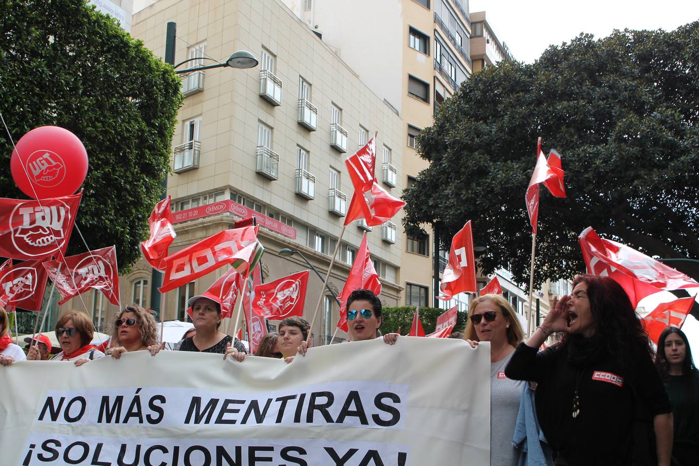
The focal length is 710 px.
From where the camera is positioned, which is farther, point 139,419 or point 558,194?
point 558,194

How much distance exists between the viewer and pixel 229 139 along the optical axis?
85.9 feet

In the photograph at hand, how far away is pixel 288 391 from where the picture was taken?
4336 millimetres

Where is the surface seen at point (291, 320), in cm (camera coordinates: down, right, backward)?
(70, -47, -575)

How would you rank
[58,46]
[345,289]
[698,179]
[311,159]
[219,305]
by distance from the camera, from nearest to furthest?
[219,305], [345,289], [58,46], [698,179], [311,159]

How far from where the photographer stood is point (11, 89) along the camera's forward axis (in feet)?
41.6

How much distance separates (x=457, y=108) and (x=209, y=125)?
1041 centimetres

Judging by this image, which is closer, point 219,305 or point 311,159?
point 219,305

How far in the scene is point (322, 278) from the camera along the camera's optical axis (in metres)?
31.0

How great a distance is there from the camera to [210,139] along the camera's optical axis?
26828 mm

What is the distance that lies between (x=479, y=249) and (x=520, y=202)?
1.83 metres

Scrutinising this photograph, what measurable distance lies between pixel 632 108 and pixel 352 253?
18.2 metres

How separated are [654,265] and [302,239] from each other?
24.1m

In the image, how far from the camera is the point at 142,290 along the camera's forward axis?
28.3 m

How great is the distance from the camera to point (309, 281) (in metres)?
30.0

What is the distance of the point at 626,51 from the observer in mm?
19031

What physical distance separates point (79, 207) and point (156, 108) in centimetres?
349

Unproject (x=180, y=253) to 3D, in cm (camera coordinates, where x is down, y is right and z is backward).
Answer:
(18, -146, -615)

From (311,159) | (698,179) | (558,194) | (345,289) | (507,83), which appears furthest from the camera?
(311,159)

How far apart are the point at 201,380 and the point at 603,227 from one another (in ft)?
50.0

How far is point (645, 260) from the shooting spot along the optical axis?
20.4ft

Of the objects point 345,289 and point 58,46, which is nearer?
point 345,289

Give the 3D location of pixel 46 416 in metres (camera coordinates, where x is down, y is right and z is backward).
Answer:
(1.22, -2.02, -4.77)
